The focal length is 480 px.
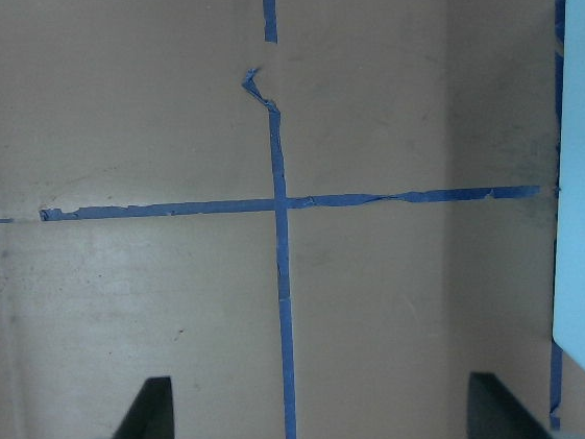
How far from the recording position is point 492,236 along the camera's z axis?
41.8 cm

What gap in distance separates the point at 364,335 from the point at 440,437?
0.398 feet

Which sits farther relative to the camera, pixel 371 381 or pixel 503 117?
pixel 371 381

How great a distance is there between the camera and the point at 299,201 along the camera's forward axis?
414 mm

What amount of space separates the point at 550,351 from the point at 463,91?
243 mm

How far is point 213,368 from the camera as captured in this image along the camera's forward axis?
438 millimetres

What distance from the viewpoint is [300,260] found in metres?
0.422

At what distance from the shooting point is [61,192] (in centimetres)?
41.4

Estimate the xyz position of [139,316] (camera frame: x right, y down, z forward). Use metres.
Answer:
(-0.137, 0.087, 0.431)

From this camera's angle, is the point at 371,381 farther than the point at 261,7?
Yes

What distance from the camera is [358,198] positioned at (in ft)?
1.357

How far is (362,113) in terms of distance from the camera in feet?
1.320

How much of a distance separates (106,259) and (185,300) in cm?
7.8

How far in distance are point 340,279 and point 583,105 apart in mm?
237

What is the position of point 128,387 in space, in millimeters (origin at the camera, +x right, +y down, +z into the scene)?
(-150, 153, 442)

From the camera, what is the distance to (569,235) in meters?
0.398

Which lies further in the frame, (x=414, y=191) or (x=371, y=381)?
(x=371, y=381)

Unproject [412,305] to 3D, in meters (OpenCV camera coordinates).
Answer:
(0.105, 0.075, 0.428)

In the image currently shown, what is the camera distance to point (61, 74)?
39.9cm

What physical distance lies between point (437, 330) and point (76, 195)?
33.7cm

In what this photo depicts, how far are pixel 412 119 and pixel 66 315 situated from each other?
349 millimetres
